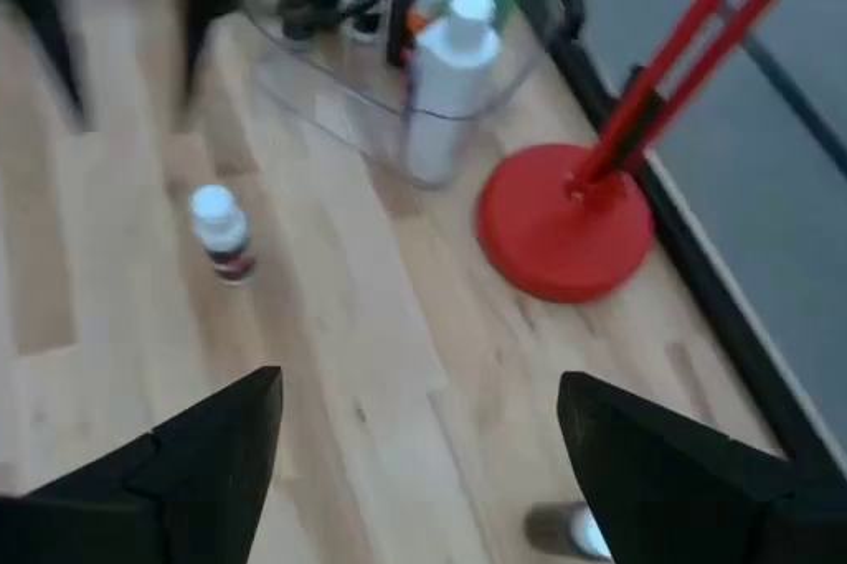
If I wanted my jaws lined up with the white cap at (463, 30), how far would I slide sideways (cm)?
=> 4.5 cm to the right.
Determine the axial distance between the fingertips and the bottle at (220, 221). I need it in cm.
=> About 24.8 cm.
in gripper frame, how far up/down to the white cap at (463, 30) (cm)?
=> Shift 9.7 cm up.
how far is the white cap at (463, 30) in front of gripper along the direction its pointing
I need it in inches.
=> About 11.2 in along the axis.
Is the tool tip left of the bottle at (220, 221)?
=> no
